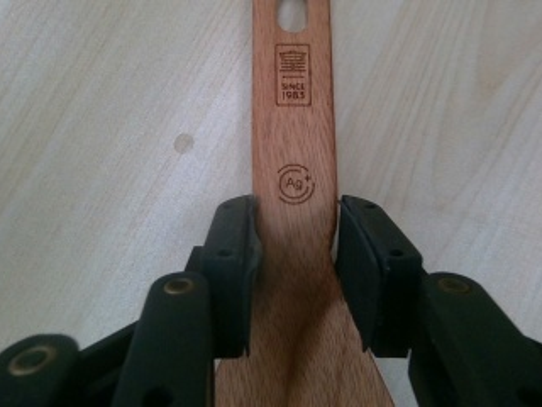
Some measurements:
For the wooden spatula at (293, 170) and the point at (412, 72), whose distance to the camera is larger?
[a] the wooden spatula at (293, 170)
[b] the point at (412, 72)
b

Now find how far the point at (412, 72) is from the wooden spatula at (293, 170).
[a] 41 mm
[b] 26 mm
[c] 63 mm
c

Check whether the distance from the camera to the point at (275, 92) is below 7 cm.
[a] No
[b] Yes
a

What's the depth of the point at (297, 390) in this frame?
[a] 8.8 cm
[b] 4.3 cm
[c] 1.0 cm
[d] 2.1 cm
a

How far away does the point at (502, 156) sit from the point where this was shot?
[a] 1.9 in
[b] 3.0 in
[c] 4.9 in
c

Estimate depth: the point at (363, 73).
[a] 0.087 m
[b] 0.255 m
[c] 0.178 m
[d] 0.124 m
d

